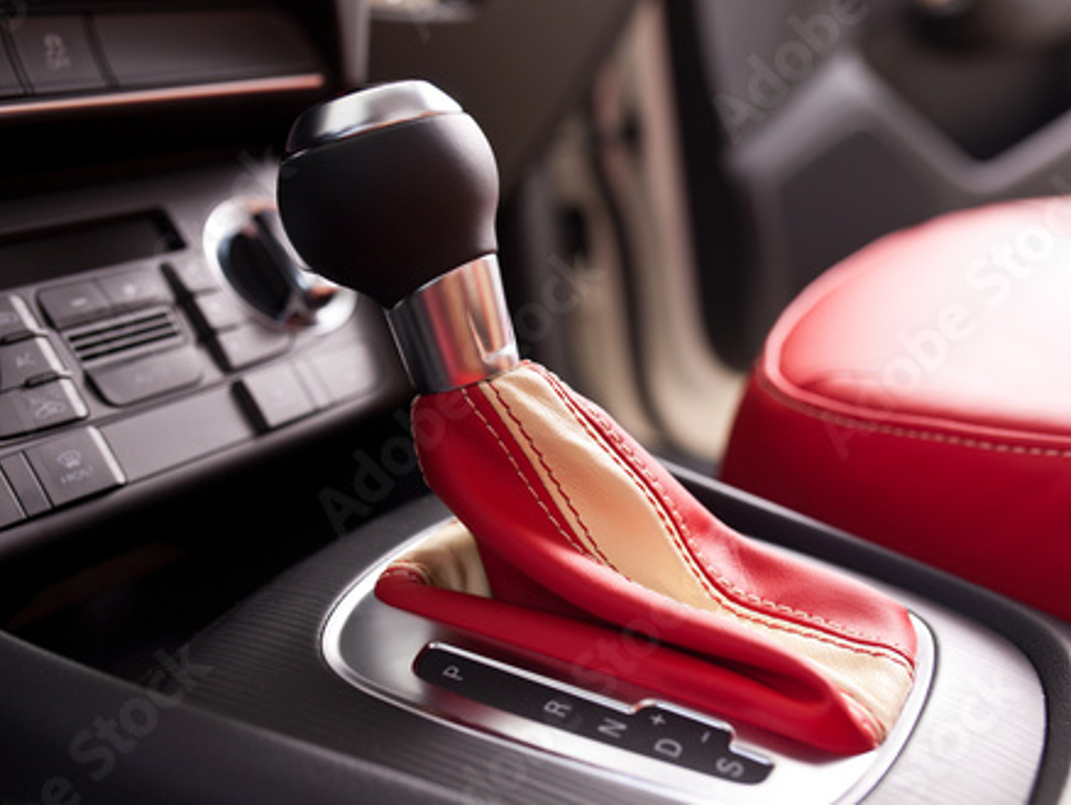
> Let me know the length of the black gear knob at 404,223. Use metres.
Roughly 0.078 m at its longest.
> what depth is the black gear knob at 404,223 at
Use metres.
It's roughly 0.421 m from the lens.
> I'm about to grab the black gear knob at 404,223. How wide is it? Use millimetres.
About 52 mm, judging by the image.
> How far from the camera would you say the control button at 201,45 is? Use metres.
About 0.556 m.
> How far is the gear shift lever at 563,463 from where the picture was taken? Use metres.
The camera is 0.439 m from the gear shift lever at 563,463.
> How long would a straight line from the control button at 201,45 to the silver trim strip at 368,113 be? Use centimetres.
Looks like 15.9 cm.
